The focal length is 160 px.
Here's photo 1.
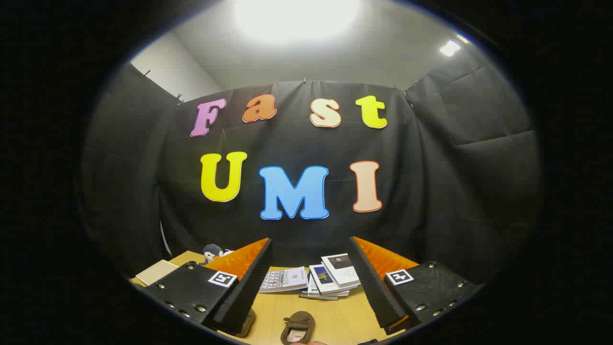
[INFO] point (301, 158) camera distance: 812 mm
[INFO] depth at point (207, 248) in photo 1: 530 mm
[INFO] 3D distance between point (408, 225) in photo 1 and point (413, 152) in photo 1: 484 mm
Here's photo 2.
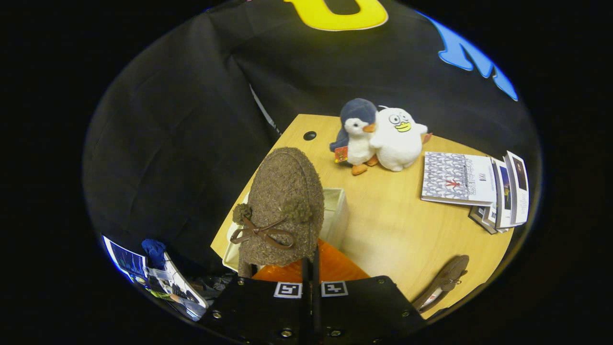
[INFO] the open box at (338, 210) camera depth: 255 mm
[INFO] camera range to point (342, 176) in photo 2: 479 mm
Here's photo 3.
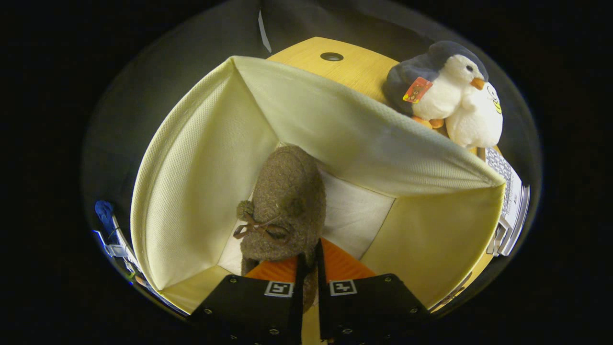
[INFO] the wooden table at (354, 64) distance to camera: 267 mm
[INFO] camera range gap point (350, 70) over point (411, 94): 111 mm
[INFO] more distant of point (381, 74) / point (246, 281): point (381, 74)
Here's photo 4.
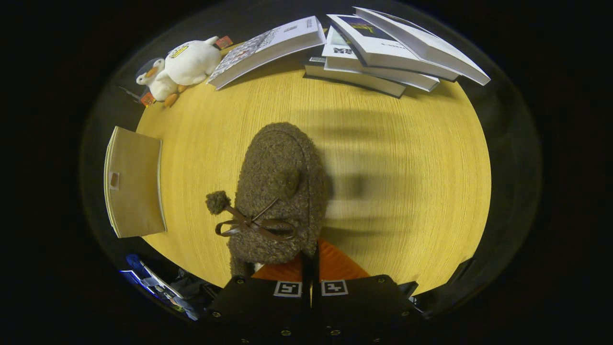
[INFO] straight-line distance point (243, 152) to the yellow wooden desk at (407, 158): 239 mm
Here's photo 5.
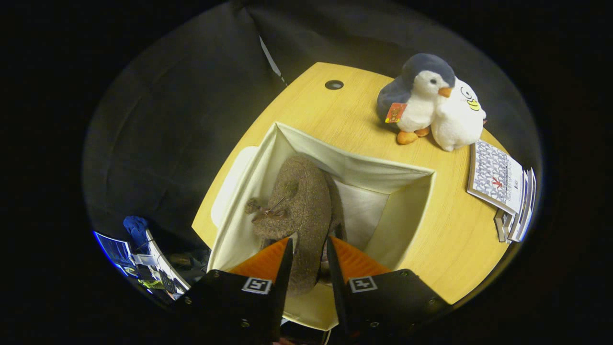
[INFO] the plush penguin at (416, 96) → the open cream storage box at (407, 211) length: 223 mm
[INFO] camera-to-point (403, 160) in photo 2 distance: 366 mm
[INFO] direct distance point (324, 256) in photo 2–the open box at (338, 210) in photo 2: 153 mm
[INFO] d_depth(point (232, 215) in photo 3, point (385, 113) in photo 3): 122 mm
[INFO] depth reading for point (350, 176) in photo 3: 175 mm
